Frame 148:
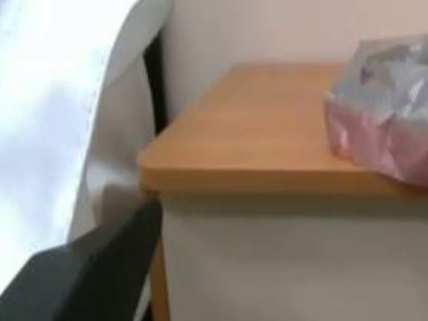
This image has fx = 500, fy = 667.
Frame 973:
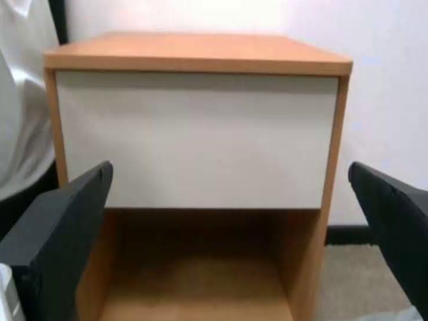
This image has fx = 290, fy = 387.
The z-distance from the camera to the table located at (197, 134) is 37.8 centimeters.
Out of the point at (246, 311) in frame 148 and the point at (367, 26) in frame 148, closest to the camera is the point at (246, 311) in frame 148.
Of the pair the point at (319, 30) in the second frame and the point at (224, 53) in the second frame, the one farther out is the point at (319, 30) in the second frame.
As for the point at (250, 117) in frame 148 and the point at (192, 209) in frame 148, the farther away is the point at (250, 117) in frame 148.
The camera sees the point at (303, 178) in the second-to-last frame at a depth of 31.7 centimeters.
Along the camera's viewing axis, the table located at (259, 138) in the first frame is 38.0 centimeters out.
